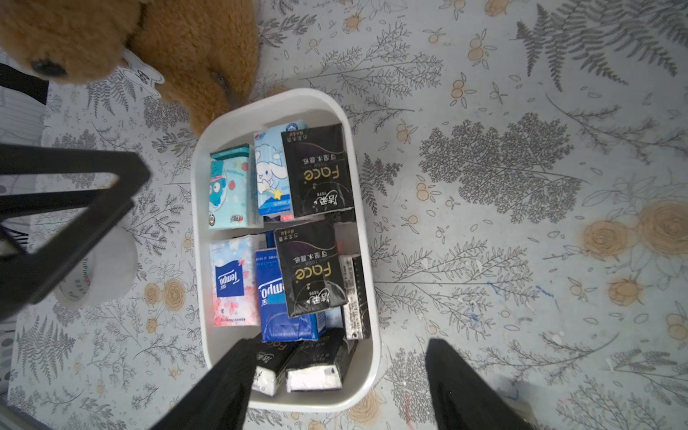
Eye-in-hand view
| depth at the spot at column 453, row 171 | 22.6 cm |
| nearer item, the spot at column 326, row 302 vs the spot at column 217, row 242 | The spot at column 326, row 302 |
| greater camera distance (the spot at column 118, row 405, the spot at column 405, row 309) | The spot at column 118, row 405 |
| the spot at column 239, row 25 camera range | 25.5 cm |
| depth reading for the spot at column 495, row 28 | 22.2 cm |
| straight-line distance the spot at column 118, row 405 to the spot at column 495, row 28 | 62.1 cm |
